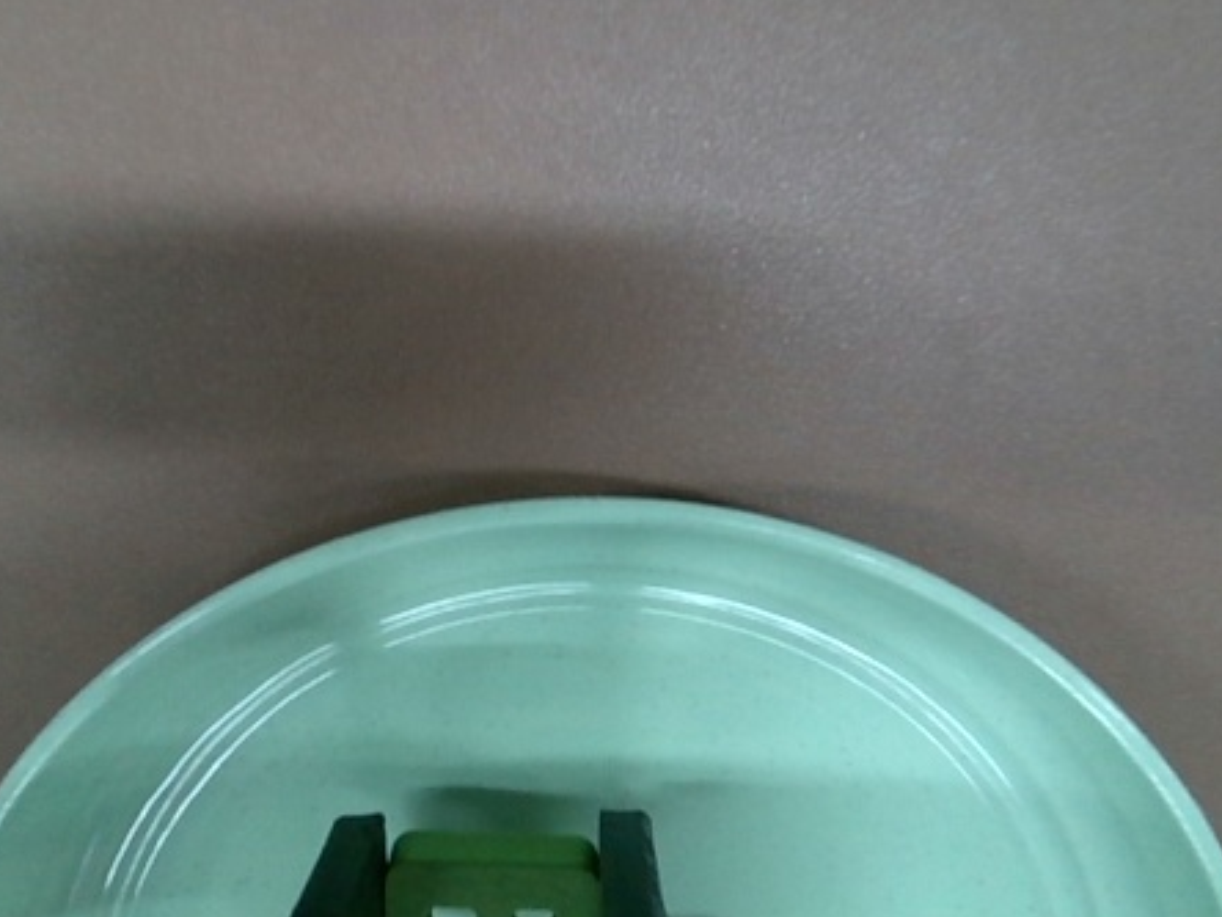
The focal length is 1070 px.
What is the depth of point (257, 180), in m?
0.15
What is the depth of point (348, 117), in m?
0.15
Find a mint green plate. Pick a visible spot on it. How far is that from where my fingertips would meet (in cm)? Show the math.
Where the fingertips would meet: at (489, 871), depth ≈ 16.4 cm
Mint green plate: at (868, 766), depth ≈ 16.4 cm
Ahead = object depth − fingertip depth = 16.4 − 16.4 = 0.0 cm
Right of the fingertips ≈ 5.8 cm
Down from the fingertips ≈ -1.6 cm
Distance = √(ahead² + right² + down²) = √(0.0² + 5.8² + (-1.6)²) = 6.0 cm
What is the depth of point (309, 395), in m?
0.16
